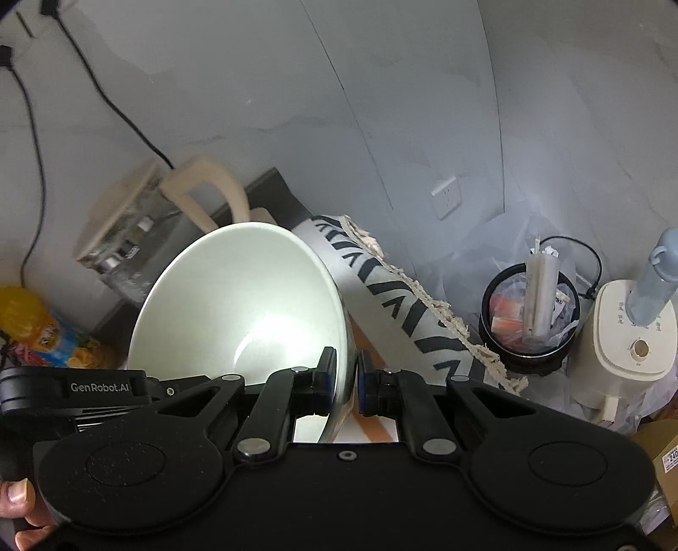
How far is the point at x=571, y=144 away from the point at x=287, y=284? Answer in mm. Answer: roughly 705 mm
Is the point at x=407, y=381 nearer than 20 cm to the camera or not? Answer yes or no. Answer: yes
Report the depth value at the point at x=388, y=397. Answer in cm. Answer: About 9.2 cm from the camera.
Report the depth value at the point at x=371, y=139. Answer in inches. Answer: Its depth is about 21.3 in.
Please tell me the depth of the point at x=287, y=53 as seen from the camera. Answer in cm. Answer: 37.5 cm from the camera.
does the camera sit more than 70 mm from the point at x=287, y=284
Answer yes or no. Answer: yes
